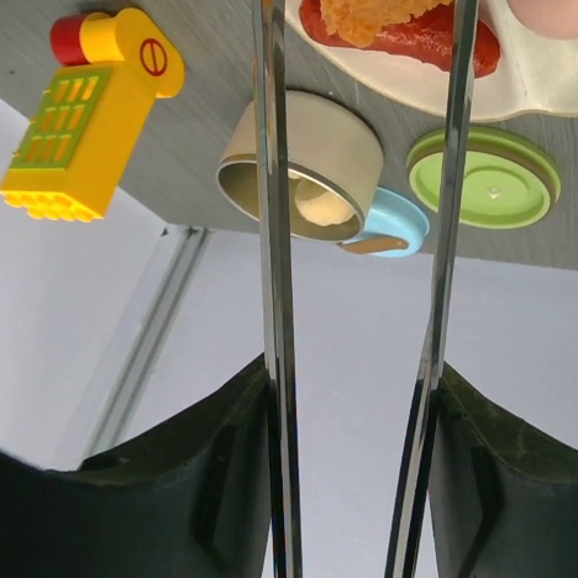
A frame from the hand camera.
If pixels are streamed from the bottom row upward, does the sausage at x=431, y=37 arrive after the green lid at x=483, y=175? Yes.
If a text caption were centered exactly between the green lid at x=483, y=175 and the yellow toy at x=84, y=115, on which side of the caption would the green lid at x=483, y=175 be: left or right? Right.
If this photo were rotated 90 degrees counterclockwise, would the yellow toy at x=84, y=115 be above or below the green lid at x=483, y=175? Below.
